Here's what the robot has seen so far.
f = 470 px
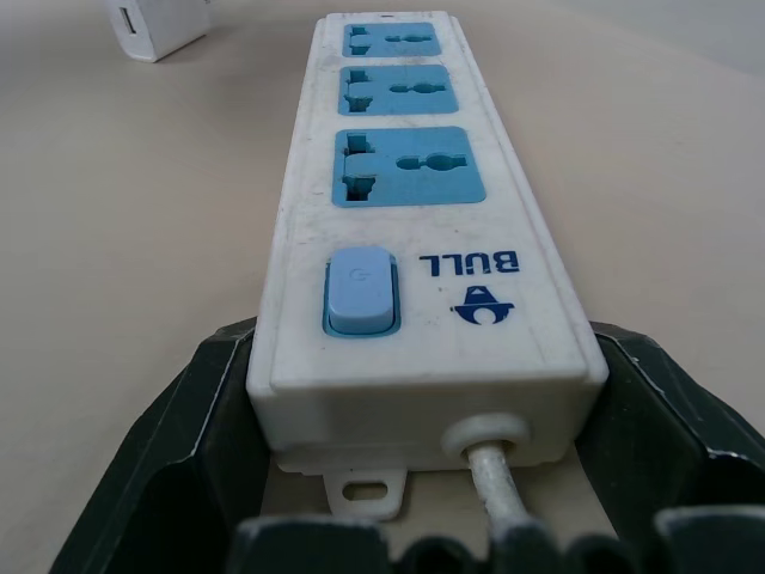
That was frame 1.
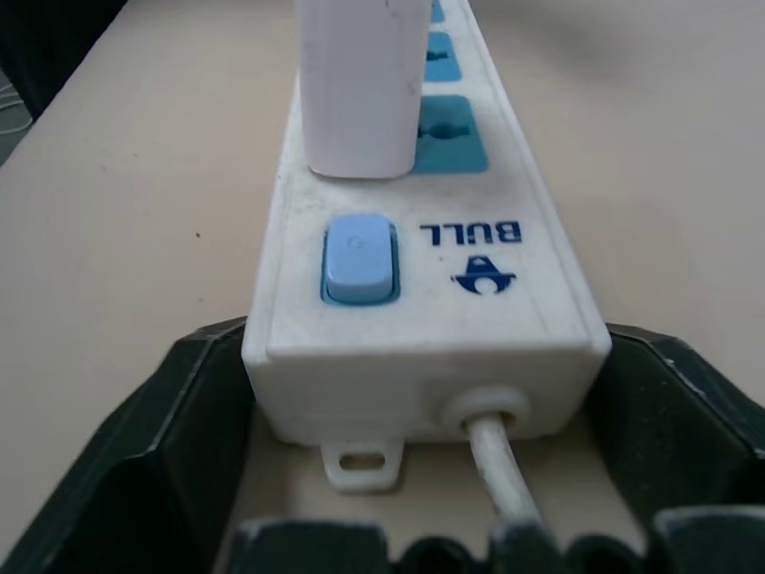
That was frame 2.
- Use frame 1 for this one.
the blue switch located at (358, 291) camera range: 75 mm
